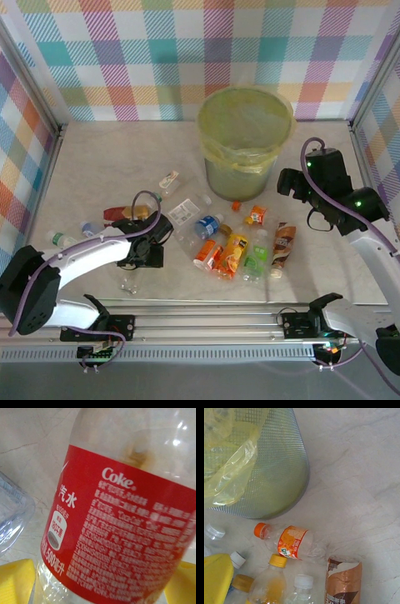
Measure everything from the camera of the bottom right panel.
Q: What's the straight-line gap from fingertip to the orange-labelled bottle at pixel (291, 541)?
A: 23.1 centimeters
